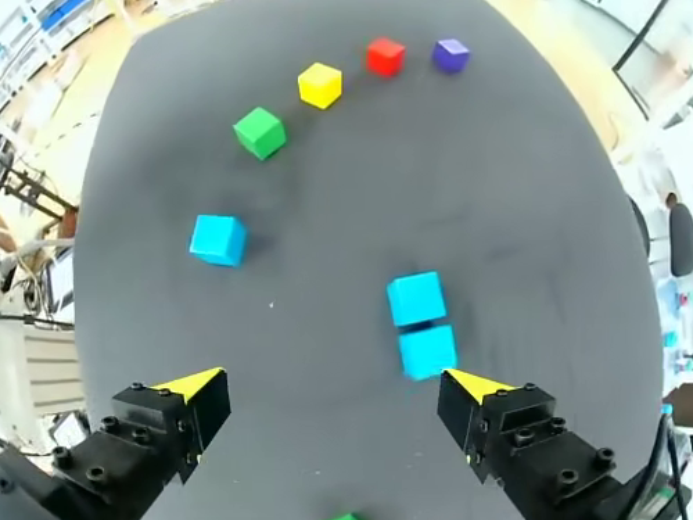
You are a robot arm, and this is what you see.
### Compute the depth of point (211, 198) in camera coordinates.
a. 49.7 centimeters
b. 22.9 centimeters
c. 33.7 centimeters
b

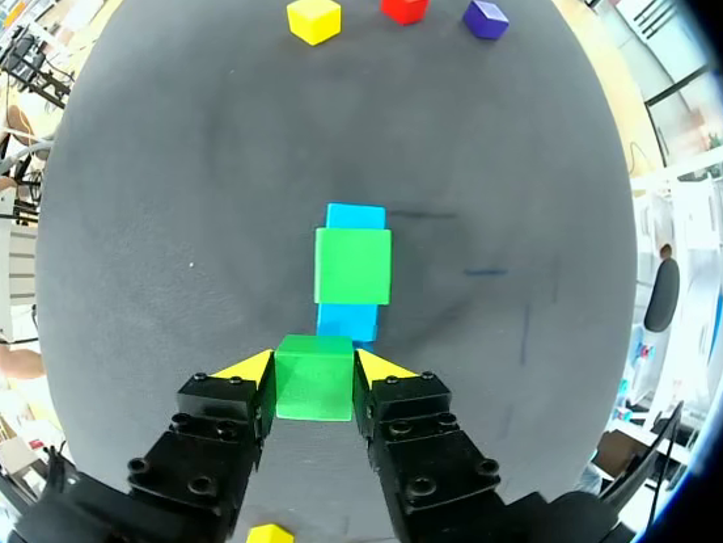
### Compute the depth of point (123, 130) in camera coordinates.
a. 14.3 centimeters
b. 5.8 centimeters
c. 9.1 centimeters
a

